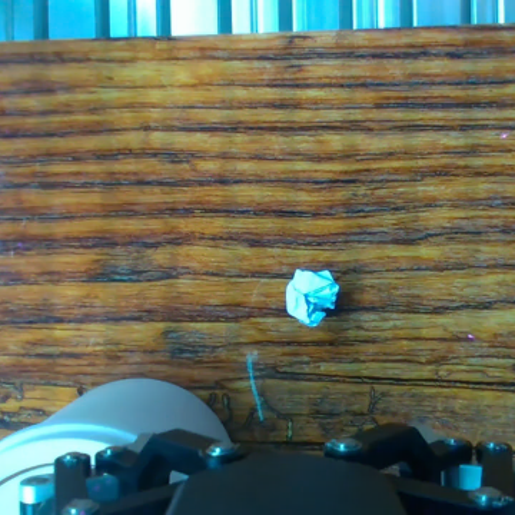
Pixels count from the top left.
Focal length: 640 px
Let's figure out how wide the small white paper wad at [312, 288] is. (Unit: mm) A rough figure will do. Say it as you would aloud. thirty-one millimetres
